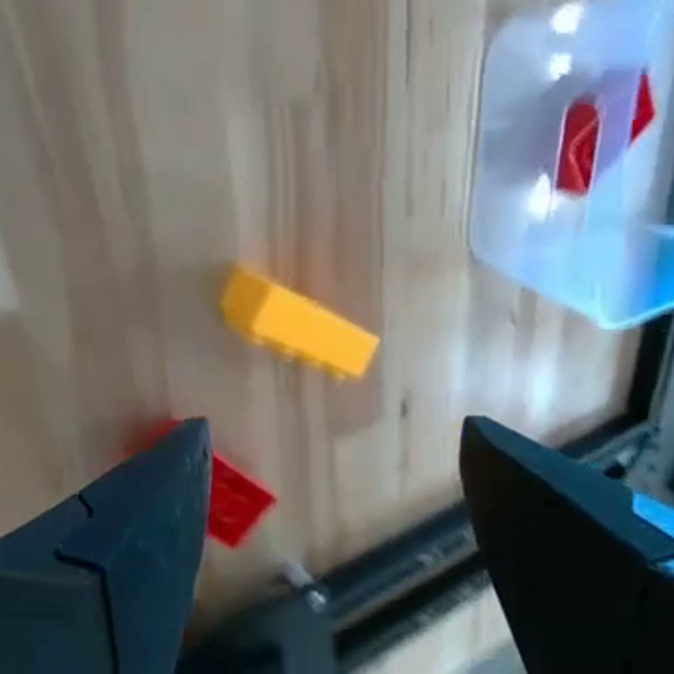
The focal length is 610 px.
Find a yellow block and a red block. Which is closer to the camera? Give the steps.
Yellow block: at (283, 321), depth ≈ 24.6 cm
Red block: at (579, 141), depth ≈ 33.0 cm
Depths: 24.6 < 33.0
Closer to the camera: yellow block
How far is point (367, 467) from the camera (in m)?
0.35
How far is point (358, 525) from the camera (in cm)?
36.2
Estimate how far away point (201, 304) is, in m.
0.25
